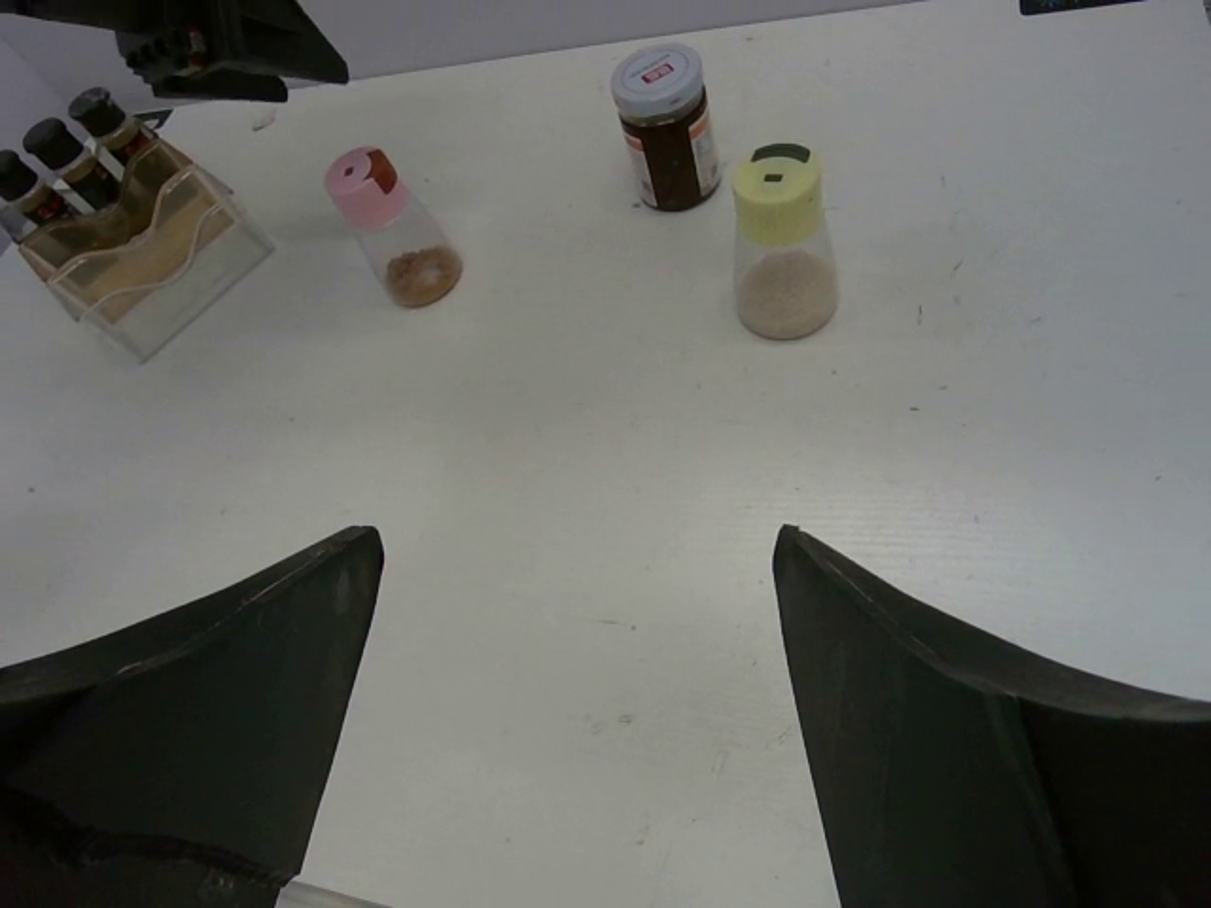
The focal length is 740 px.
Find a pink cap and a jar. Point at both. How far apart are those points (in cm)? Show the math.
Pink cap: at (364, 184), depth ≈ 48.6 cm
Jar: at (657, 84), depth ≈ 47.7 cm
Gap across the image ≈ 20.2 cm
Depth gap = 48.6 - 47.7 = 0.9 cm
Total distance = sqrt(gap across the image^2 + depth gap^2) = sqrt(20.2^2 + 0.9^2) = 20.2 cm
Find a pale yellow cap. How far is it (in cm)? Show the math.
Position in the image: (776, 184)
Opposite edges: (777, 144), (777, 244)
Size in the image = 244 - 144 = 100 px
True size ≈ 5.4 cm
Depth = focal length * true size / size in the image = 740 * 5.4 / 100 = 40.0 cm
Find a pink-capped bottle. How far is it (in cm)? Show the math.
Position in the image: (413, 260)
Opposite edges: (345, 156), (439, 298)
Size in the image = sqrt((439 - 345)^2 + (298 - 156)^2) = 170 px
True size ≈ 11.6 cm
Depth = focal length * true size / size in the image = 740 * 11.6 / 170 = 50.5 cm
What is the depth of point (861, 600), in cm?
10.6
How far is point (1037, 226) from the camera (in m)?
0.460
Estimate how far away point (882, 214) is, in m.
0.497
